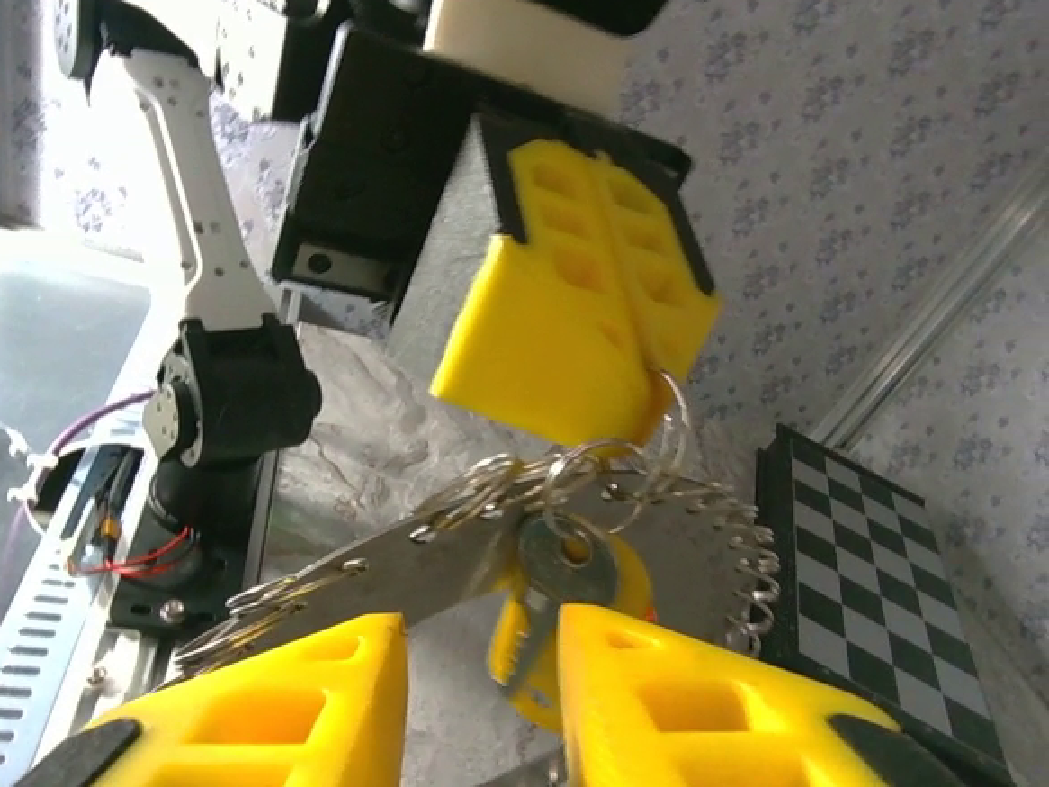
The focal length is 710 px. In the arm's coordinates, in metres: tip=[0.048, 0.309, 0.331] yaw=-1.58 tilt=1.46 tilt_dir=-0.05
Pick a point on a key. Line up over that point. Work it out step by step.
Key: pixel (567, 566)
Going straight down, the gripper lands: below the picture
Gap right in the picture ≈ 0.019 m
Gap up in the picture ≈ 0.025 m
Picture right, in the arm's axes = (cos(yaw), sin(yaw)) = (cos(-1.58), sin(-1.58)) = (-0.009, -1.000)
Picture up, in the arm's axes = (-sin(yaw), cos(yaw)) = (1.000, -0.009)
Move = gap right × picture right + gap up × picture up = 0.019 × (-0.009, -1.000) + 0.025 × (1.000, -0.009) = (0.025, -0.019) m
New position = tip + move = (0.048, 0.309) + (0.025, -0.019) = (0.073, 0.290) m
Distance to move = √(0.025² + (-0.019)²) = 0.031 m
Lined up already (within 0.02 m)? 0.031 ≥ 0.02, so no
